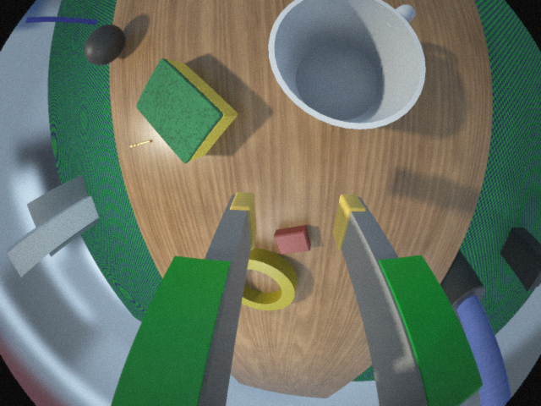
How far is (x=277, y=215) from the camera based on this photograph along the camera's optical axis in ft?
0.724

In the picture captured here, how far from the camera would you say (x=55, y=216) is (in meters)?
1.304

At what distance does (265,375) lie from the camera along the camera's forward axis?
553 mm

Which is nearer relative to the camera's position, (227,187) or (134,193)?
(227,187)

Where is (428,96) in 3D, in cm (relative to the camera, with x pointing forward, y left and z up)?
(12.2, -15.5, 10.4)

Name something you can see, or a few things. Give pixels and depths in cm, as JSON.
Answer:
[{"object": "block", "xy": [292, 239], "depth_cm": 21.1}, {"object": "ball", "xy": [112, 53], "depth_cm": 14.5}, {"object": "mug", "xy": [348, 60], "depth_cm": 13.0}, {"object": "sponge", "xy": [184, 110], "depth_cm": 15.4}]

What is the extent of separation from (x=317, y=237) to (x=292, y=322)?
20.8cm

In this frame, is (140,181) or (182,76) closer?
(182,76)

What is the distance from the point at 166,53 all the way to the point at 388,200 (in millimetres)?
315

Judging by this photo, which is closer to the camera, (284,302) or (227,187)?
(227,187)

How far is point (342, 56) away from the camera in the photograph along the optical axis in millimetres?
130

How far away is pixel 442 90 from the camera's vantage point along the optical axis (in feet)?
0.371

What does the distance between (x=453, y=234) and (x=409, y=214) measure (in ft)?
0.287

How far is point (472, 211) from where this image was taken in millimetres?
149

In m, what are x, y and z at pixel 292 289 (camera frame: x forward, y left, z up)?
(0.236, -0.028, -0.114)

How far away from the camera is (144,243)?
181.6 cm

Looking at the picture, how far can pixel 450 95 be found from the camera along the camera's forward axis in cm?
11.1

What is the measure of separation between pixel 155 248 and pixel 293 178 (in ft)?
0.980
